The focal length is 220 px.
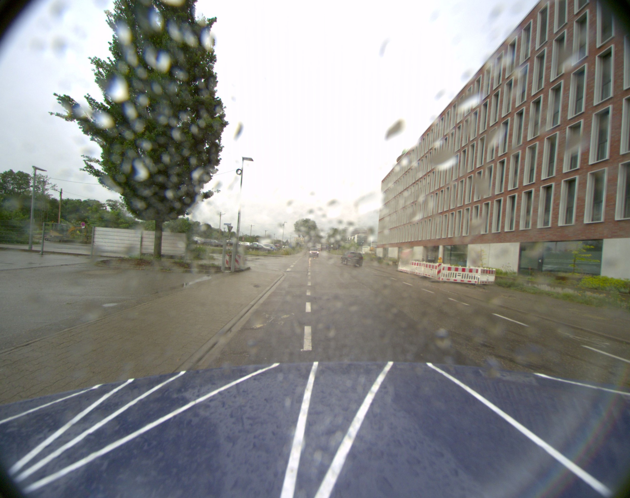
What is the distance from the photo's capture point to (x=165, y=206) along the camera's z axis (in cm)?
1023

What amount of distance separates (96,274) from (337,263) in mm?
17360

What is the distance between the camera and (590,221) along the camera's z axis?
1267 cm

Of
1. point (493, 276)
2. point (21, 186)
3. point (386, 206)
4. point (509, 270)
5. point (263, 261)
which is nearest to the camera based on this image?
point (493, 276)

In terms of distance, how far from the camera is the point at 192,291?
6.87 meters

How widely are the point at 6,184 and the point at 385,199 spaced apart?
416ft

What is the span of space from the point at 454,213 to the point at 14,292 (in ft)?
105

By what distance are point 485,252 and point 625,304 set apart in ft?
40.8

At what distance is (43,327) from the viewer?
3.61m

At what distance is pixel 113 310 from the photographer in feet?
15.3

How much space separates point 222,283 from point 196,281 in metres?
0.96

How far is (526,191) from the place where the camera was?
54.7 ft

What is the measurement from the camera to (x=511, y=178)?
1802cm

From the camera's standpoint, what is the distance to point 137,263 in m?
10.9

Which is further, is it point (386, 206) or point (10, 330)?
point (386, 206)

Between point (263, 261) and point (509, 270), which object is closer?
point (509, 270)

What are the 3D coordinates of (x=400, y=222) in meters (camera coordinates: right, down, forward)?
(16.61, -5.62, 43.53)

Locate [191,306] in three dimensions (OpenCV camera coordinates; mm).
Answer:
(-3055, 1355, 5437)

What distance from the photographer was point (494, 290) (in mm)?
11793

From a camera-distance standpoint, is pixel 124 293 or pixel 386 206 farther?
pixel 386 206

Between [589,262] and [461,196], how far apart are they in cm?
1520

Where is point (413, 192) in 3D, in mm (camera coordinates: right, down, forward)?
(16826, -10143, 38135)

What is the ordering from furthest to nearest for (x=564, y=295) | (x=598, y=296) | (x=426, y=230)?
(x=426, y=230)
(x=564, y=295)
(x=598, y=296)
